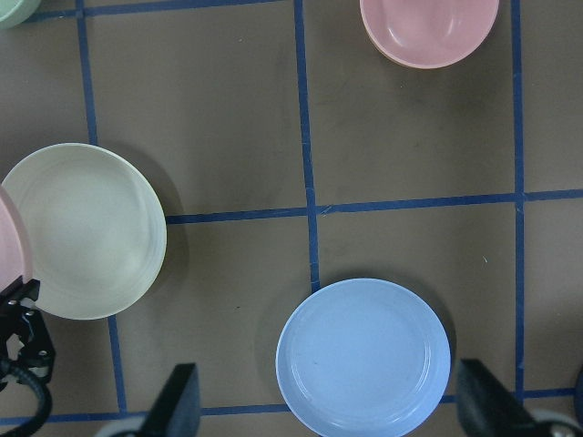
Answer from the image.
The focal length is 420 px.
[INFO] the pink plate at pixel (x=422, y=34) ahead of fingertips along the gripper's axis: 32.7 centimetres
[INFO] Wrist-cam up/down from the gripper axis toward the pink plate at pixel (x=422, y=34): Up
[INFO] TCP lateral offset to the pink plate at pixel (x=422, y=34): Right 12.9 centimetres
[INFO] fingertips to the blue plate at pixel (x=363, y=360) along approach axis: 33.9 centimetres
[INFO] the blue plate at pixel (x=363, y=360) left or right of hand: Right
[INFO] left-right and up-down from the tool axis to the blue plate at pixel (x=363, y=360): Right 7.1 centimetres, down 14.6 centimetres
